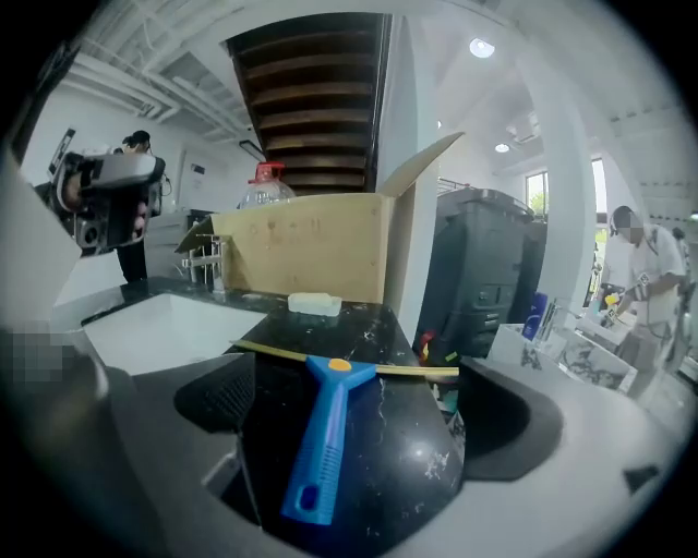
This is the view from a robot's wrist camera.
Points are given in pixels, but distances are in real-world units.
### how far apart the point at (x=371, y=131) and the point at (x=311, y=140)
Roughly 2.2ft

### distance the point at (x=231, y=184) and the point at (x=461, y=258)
Roughly 12.0ft

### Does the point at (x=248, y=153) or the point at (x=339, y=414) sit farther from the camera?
The point at (x=248, y=153)

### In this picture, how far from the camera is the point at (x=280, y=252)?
Roughly 1.4ft

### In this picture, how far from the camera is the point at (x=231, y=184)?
Roughly 8.1ft

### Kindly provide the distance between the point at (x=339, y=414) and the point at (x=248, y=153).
Roughly 12.4ft

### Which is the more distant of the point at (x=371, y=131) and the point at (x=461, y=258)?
The point at (x=371, y=131)

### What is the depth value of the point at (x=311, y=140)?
Roughly 4.9ft

